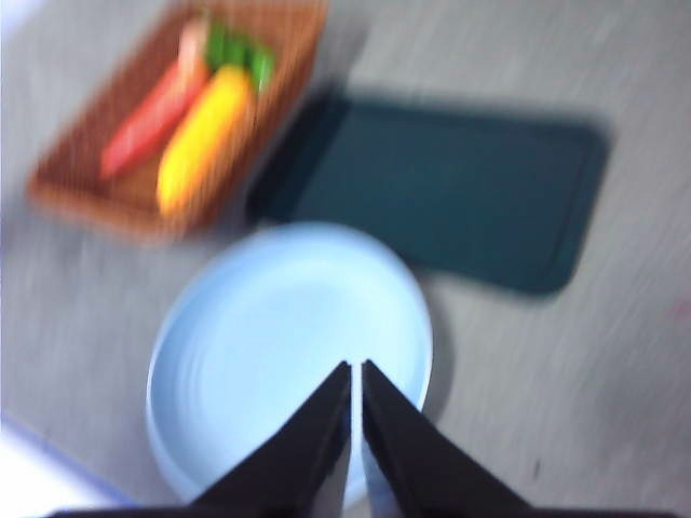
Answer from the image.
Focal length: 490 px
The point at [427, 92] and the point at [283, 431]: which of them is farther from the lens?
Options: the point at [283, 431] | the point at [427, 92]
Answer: the point at [427, 92]
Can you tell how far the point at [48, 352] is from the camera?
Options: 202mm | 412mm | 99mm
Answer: 412mm
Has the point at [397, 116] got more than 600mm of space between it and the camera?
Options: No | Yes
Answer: No
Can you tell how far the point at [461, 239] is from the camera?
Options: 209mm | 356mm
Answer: 356mm
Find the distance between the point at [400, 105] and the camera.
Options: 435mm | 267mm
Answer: 435mm
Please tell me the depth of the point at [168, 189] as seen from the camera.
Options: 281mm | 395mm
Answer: 395mm
